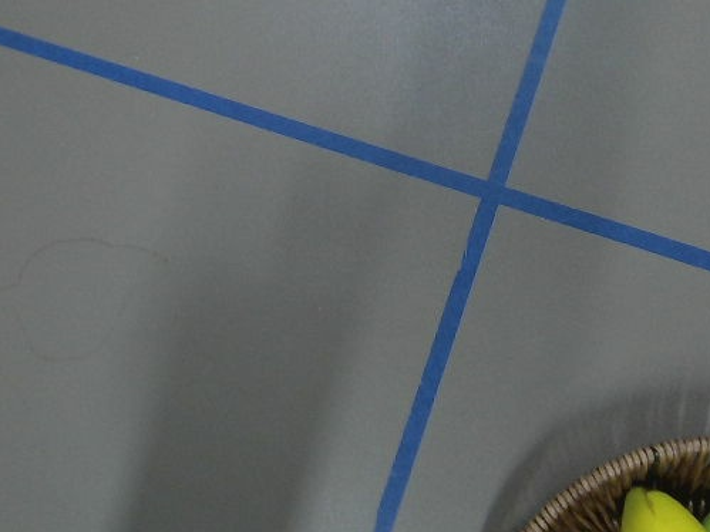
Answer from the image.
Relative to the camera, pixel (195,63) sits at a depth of 36 centimeters.
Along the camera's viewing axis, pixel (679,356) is 35 centimeters out.
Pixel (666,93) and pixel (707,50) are 3 centimeters apart.
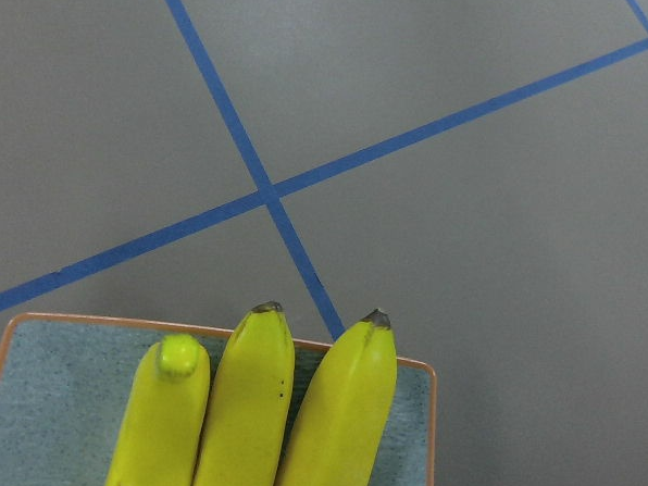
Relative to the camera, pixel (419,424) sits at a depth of 26 centimeters.
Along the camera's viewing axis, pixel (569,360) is 36 centimeters out.
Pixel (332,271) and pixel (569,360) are 18 centimeters apart.
